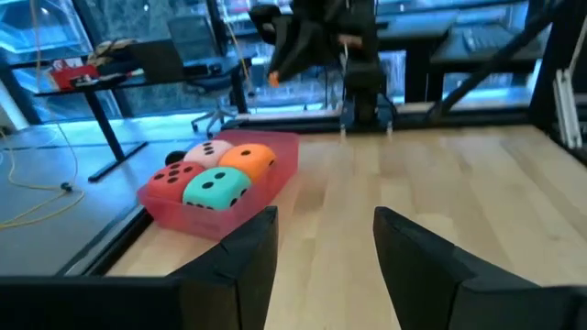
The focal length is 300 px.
Input: Give your best guess for how wide the blue die is.
Options: 80 mm | 607 mm | 309 mm | 158 mm
Output: 80 mm
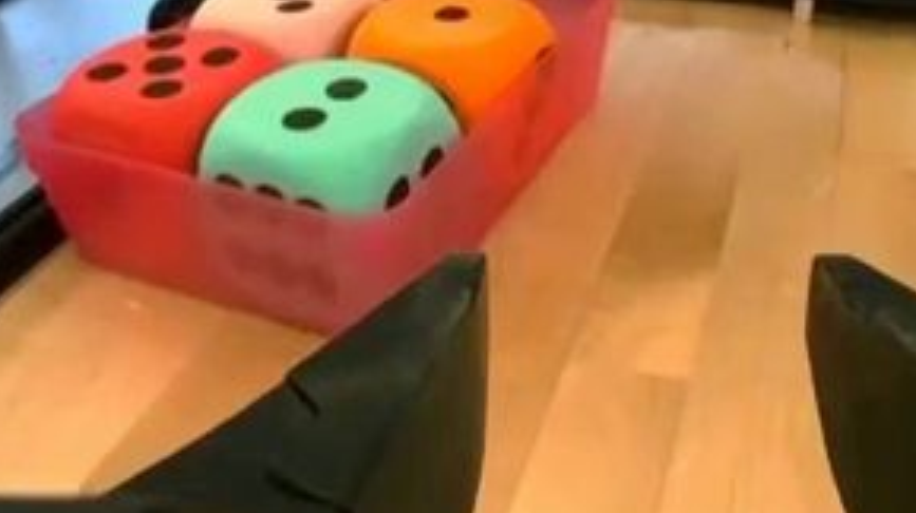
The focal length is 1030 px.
Input: Give your best guess for how wide the green die at (334, 131) is.
Options: 42 mm | 84 mm
Output: 84 mm
